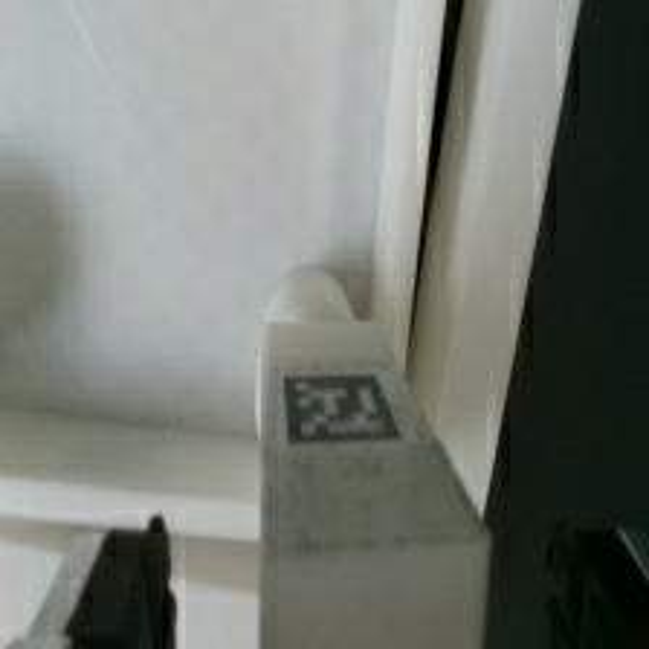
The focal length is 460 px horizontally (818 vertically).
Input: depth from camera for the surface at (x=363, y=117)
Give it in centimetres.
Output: 14.3 cm
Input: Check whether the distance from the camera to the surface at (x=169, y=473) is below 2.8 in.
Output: no
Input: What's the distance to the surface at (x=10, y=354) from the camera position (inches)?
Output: 5.5 in
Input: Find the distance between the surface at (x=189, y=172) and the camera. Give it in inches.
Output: 5.5 in
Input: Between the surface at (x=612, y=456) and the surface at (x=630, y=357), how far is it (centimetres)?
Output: 2.2 cm
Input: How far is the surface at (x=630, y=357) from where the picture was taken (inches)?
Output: 6.7 in
